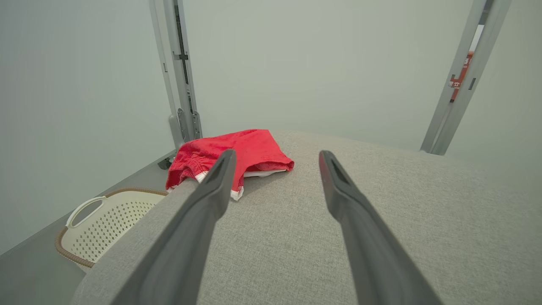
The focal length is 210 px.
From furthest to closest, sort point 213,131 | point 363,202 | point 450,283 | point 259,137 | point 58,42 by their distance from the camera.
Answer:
point 213,131, point 58,42, point 259,137, point 450,283, point 363,202

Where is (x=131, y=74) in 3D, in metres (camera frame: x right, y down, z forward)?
(-0.496, -0.254, 0.721)

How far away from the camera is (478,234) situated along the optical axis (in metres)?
0.247

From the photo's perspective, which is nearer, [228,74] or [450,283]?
[450,283]

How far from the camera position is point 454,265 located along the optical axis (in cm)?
21.5

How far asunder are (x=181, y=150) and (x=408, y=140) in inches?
29.06

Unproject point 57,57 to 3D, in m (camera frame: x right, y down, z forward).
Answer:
(-0.573, -0.238, 0.521)

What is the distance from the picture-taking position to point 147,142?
0.836 metres

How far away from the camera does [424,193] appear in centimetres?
31.4

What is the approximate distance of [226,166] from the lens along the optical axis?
3.58 inches

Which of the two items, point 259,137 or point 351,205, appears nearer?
point 351,205

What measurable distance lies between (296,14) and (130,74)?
61.3cm

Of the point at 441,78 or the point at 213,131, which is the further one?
the point at 213,131

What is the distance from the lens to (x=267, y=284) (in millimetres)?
209

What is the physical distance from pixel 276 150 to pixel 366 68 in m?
0.510

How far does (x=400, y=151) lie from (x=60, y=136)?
2.944ft

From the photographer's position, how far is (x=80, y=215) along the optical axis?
1.810 ft

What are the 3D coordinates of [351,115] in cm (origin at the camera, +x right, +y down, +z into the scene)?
(29.7, -11.4, 76.2)

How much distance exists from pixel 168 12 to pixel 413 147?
1.061 metres

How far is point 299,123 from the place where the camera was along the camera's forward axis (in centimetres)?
85.3

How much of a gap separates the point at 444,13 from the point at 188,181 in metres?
0.784

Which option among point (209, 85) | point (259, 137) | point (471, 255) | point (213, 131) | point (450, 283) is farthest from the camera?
point (213, 131)

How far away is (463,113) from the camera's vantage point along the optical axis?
0.626 m
